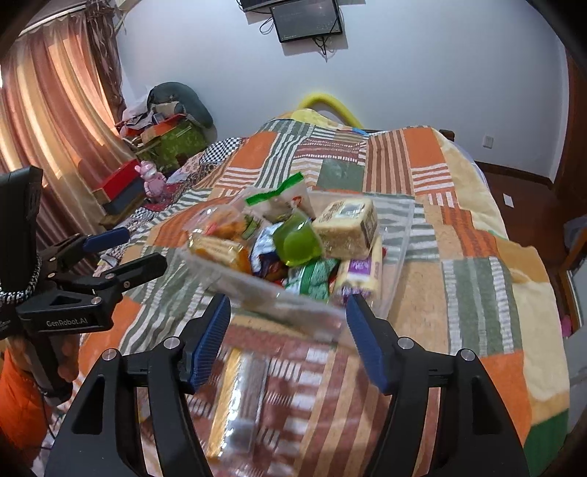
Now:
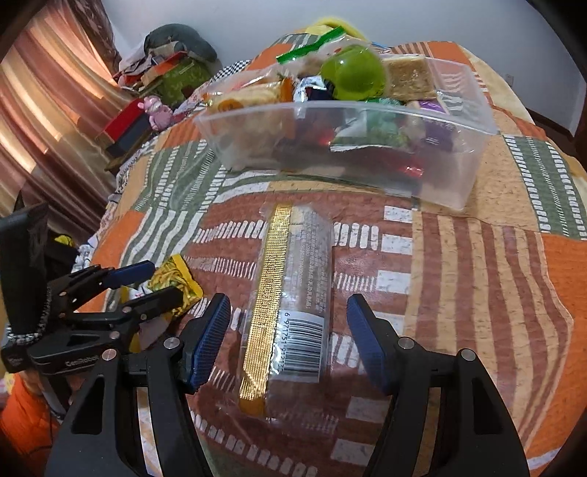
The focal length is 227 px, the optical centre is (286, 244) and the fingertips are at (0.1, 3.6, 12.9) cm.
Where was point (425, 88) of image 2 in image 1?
[356, 251]
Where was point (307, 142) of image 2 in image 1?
[259, 295]
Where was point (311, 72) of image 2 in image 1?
[273, 216]
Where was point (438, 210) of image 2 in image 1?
[350, 351]
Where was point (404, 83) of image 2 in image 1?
[339, 247]
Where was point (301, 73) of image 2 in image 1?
[265, 215]
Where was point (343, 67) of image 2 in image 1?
[288, 242]
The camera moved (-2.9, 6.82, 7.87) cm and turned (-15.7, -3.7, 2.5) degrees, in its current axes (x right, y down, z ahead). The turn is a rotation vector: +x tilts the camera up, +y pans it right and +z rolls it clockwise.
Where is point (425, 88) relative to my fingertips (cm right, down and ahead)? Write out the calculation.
Same point in image 1: (356, 251)
Lens distortion: too large to triangulate
Estimated depth ≈ 12.1 cm
Right of the camera ≈ 10.8 cm
Down from the camera ≈ -12.1 cm
Offset = (right, down, depth) - fingertips = (10.8, -12.1, 12.1) - (0.1, 3.6, 12.9) = (10.7, -15.7, -0.8) cm
Between the fingers? no
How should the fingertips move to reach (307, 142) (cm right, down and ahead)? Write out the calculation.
Same point in image 1: (259, 295)
Lens distortion: too large to triangulate
Estimated depth ≈ 15.9 cm
Right of the camera ≈ 1.6 cm
Down from the camera ≈ -7.7 cm
Offset = (right, down, depth) - fingertips = (1.6, -7.7, 15.9) - (0.1, 3.6, 12.9) = (1.5, -11.3, 3.0) cm
Between the fingers? no
